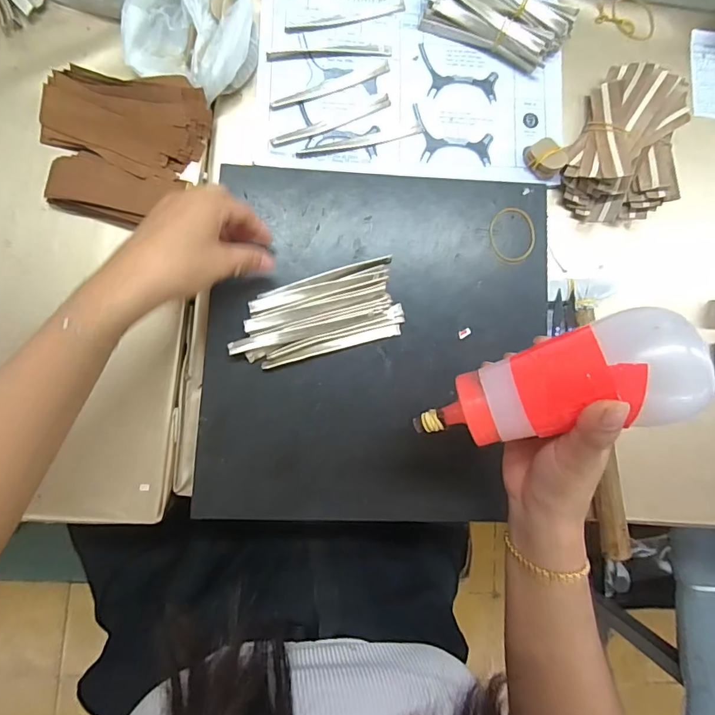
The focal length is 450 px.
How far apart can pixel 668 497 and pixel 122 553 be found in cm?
56.8

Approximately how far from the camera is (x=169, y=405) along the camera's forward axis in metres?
0.393

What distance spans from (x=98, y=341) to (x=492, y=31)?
1.447ft

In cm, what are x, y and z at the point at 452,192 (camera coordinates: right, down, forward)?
(8.6, -15.2, 40.9)

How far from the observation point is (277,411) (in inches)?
15.13

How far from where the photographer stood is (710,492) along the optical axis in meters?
0.456

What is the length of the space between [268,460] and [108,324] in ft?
0.571

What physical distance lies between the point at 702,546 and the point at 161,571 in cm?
73.2

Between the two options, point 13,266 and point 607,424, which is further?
point 13,266

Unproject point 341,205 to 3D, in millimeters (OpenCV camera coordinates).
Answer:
(-15, -138, 398)

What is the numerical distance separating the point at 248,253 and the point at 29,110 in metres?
0.256

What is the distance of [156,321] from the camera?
0.391 metres

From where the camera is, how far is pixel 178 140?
38.4 cm

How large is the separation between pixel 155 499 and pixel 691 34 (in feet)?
2.290

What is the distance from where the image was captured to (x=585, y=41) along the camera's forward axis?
0.455 m

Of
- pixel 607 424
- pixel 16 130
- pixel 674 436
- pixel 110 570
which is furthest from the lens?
pixel 110 570

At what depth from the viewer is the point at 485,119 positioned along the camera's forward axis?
0.432 metres

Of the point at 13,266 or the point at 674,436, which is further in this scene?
the point at 674,436

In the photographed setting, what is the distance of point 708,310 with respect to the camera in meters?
0.460

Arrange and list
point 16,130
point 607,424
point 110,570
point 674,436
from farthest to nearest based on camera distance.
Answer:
point 110,570 → point 674,436 → point 16,130 → point 607,424

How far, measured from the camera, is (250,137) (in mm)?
406

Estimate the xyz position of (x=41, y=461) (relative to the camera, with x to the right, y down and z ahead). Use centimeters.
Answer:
(-20.2, 6.6, 28.7)

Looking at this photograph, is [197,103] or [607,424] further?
[197,103]
